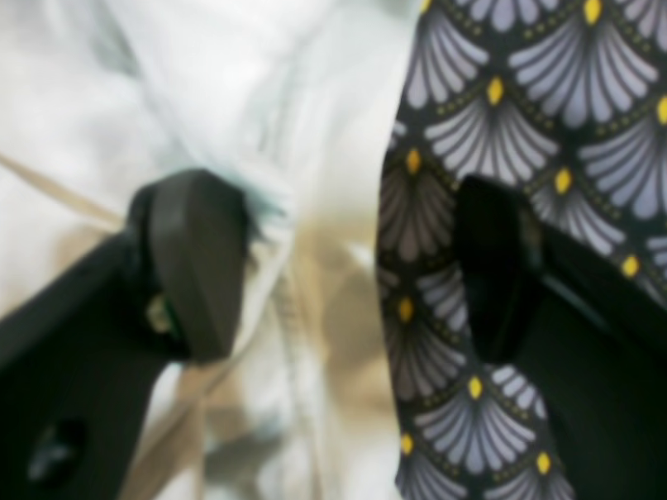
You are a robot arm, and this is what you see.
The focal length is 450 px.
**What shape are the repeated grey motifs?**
Fan or scallop shapes

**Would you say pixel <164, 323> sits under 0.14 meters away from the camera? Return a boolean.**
True

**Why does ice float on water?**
Ice is less dense than liquid water because water expands as it freezes.

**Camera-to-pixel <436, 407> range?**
0.129 meters.

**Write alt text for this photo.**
Two black gripper fingers are poised over a crumpled whitish cloth and a dark fabric with a fan pattern.

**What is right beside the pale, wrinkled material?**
Dark patterned fabric

